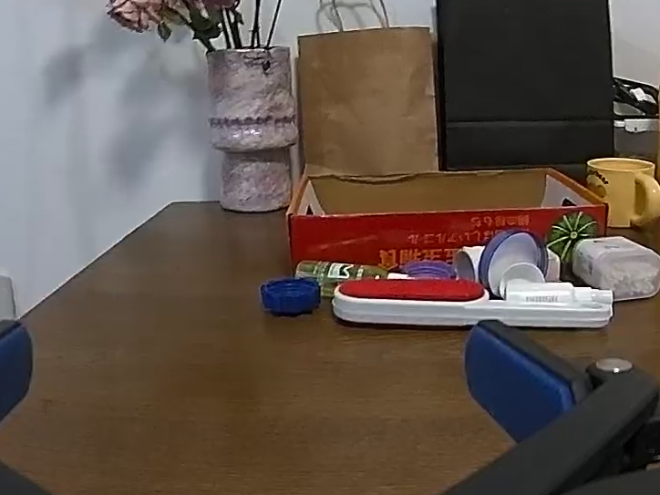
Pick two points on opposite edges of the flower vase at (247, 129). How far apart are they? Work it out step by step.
Real size ≈ 12.6 cm
Opposite edges: (211, 133), (296, 125)
Size in pixels = √((296 − 211)² + (133 − 125)²) = 85 px
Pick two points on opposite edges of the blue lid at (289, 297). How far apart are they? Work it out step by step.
Real size ≈ 5.3 cm
Opposite edges: (260, 297), (320, 297)
Size in pixels = 320 − 260 = 60 px
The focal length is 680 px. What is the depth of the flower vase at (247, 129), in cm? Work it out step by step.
Depth = focal length × real size ÷ size in pixels = 680 × 12.6 ÷ 85 = 100.8 cm
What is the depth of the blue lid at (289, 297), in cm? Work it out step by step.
Depth = focal length × real size ÷ size in pixels = 680 × 5.3 ÷ 60 = 60.1 cm
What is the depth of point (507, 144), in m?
0.93
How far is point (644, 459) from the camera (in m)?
0.08
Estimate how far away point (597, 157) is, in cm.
90.2
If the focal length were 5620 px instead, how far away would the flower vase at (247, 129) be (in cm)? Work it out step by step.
Depth = focal length × real size ÷ size in pixels = 5620 × 12.6 ÷ 85 = 833.1 cm
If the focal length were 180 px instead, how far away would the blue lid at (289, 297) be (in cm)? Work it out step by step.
Depth = focal length × real size ÷ size in pixels = 180 × 5.3 ÷ 60 = 15.9 cm
